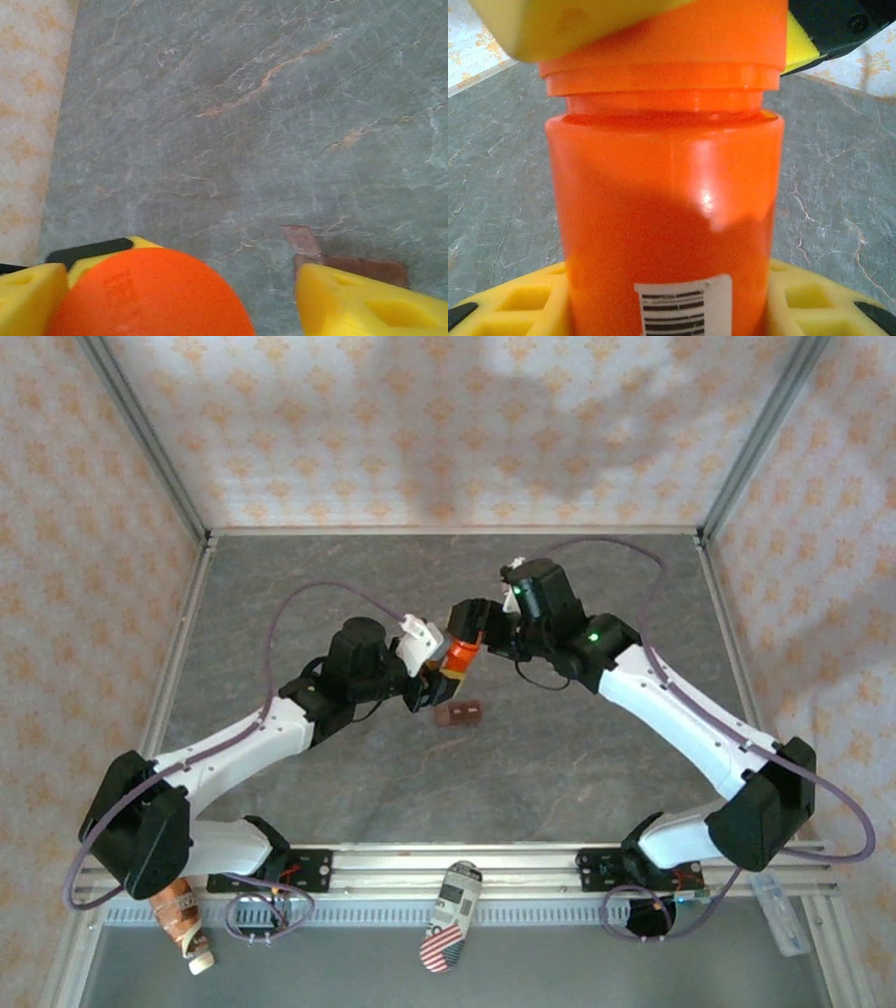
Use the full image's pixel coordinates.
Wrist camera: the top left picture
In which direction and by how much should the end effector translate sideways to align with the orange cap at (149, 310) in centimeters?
My estimate is 0.8 cm left.
